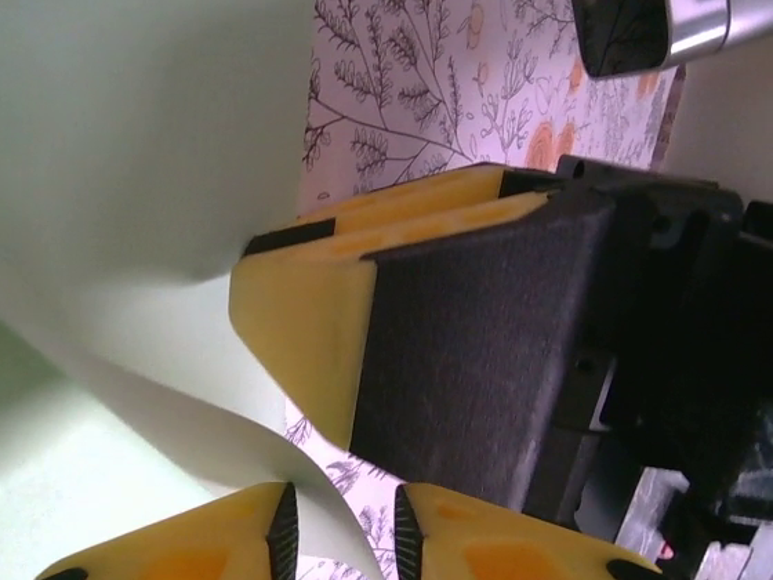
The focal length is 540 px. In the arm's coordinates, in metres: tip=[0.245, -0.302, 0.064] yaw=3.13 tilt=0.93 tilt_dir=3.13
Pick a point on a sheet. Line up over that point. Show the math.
Sheet: at (97, 187)
Where the gripper would land: (173, 410)
Offset right in the image: about -0.007 m
Offset up in the image: about 0.052 m
Image right, in the arm's axes = (cos(yaw), sin(yaw)) = (cos(3.13), sin(3.13)) = (-1.000, 0.012)
Image up, in the arm's axes = (-sin(yaw), cos(yaw)) = (-0.012, -1.000)
Move = offset right * image right + offset up * image up = -0.007 * (-1.000, 0.012) + 0.052 * (-0.012, -1.000) = (0.006, -0.052) m
Goal = tip + move = (0.245, -0.302) + (0.006, -0.052) = (0.251, -0.354) m
Distance to move = sqrt(0.006^2 + (-0.052)^2) = 0.052 m
Lined up before the move (within 0.02 m)? 0.052 >= 0.02, so no
